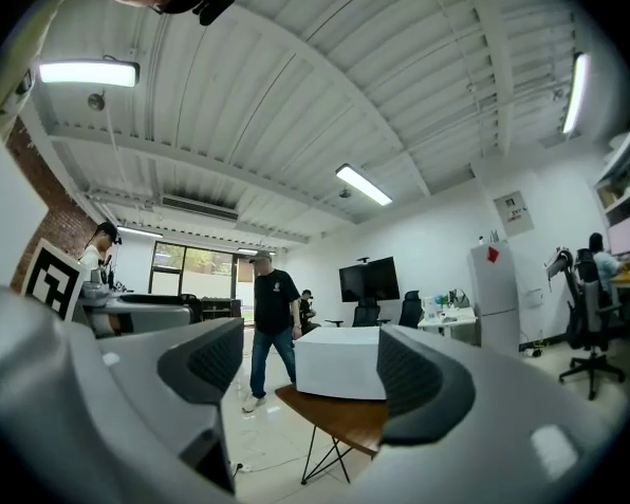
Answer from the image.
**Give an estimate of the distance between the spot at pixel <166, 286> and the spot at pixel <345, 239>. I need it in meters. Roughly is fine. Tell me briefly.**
5.2 m or so.

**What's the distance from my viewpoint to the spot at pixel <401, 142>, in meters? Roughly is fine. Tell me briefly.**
About 1.9 m.

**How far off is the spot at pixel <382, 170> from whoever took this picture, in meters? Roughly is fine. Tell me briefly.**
Maybe 2.4 m.

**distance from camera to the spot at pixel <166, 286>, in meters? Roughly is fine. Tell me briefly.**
About 3.5 m.

